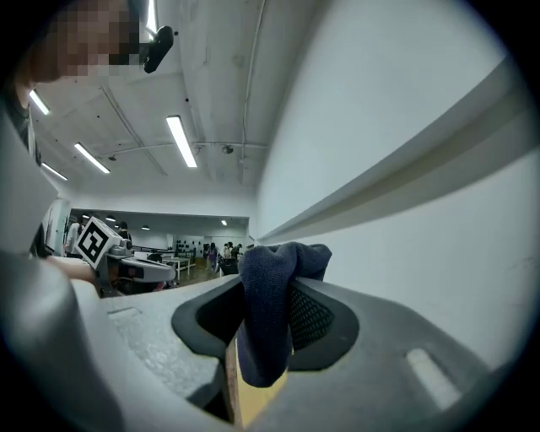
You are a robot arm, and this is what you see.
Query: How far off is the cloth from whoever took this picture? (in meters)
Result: 0.06 m.
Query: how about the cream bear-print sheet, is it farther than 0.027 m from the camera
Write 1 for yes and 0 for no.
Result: Cream bear-print sheet not found.
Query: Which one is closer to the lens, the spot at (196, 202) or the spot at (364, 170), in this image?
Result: The spot at (364, 170).
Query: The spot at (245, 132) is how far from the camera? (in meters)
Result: 1.84 m.
